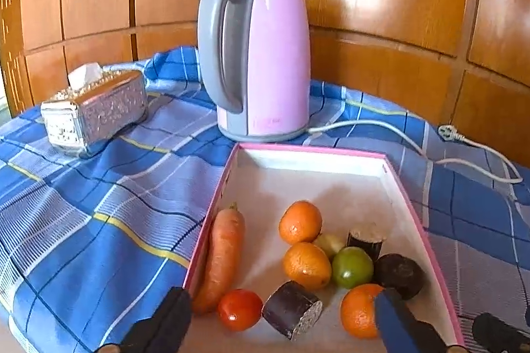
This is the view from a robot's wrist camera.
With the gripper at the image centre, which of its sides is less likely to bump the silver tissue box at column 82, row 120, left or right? right
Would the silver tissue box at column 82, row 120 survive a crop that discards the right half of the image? yes
